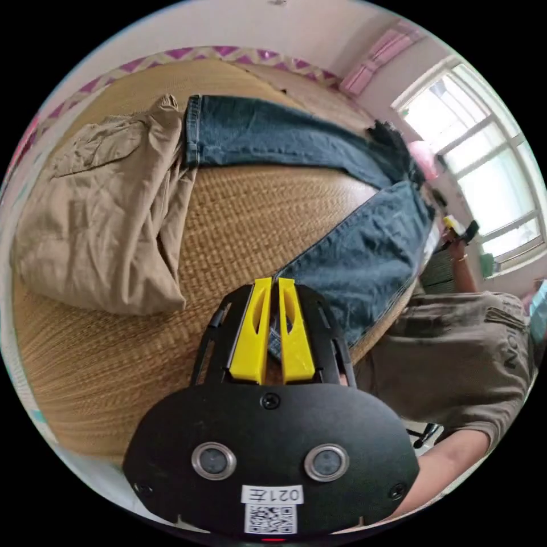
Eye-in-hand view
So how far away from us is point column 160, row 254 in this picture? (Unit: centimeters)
~17.1cm
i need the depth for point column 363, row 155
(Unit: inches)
~19.1in
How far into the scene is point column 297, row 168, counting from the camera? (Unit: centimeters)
~30.4cm
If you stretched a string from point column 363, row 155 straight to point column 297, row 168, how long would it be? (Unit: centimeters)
~44.6cm
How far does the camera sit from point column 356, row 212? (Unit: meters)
~0.333m
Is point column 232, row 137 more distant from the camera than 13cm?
yep
